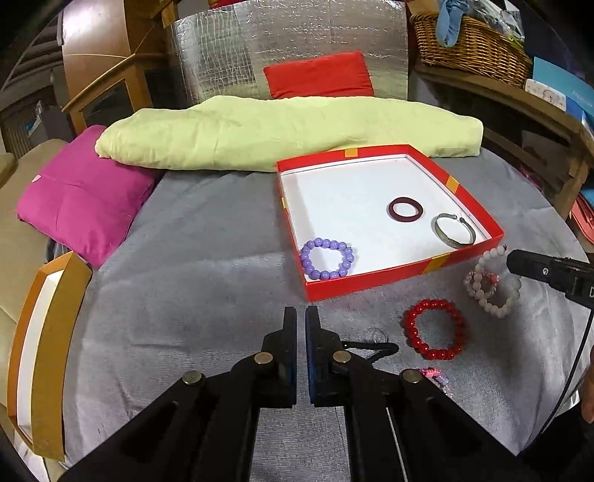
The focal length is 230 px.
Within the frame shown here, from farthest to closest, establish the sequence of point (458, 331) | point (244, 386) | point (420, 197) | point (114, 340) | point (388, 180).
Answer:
point (388, 180) → point (420, 197) → point (114, 340) → point (458, 331) → point (244, 386)

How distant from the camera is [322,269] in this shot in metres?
0.23

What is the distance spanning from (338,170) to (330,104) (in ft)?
0.65

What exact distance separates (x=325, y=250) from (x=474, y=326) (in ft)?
0.59

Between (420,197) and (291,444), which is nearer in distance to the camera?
(291,444)

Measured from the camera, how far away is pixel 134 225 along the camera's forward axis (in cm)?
34.9

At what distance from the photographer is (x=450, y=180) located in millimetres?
285

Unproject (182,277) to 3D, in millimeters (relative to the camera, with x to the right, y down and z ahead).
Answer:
(-139, 28, 252)

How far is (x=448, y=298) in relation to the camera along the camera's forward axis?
0.618 feet

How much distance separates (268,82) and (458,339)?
97.8 cm

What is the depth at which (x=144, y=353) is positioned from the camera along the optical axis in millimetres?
186

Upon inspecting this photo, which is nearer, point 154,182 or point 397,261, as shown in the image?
point 397,261

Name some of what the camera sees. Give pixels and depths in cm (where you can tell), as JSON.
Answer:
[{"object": "red bead bracelet", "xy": [434, 330]}, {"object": "wicker basket", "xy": [472, 41]}, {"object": "red box", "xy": [371, 283], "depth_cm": 20.5}, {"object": "yellow-green pillow", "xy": [290, 134], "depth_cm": 36.8}, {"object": "silver bangle", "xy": [455, 230]}, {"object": "purple bead bracelet", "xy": [327, 260]}]

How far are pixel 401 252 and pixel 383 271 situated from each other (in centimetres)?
5.7

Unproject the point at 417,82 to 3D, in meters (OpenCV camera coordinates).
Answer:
(0.571, -0.811, 0.733)

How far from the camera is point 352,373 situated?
0.224ft

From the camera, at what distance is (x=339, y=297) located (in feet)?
0.69

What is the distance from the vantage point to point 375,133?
0.40 meters
